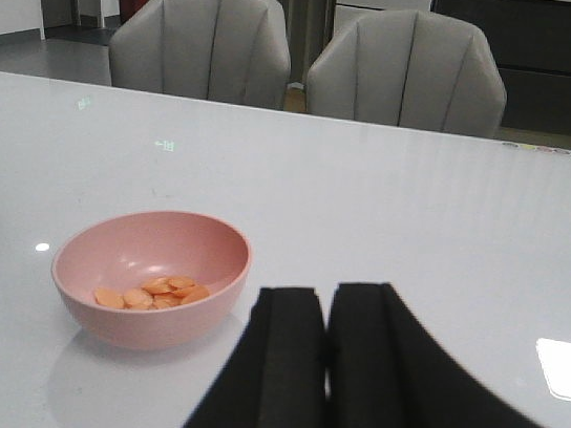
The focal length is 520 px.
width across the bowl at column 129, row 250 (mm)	126
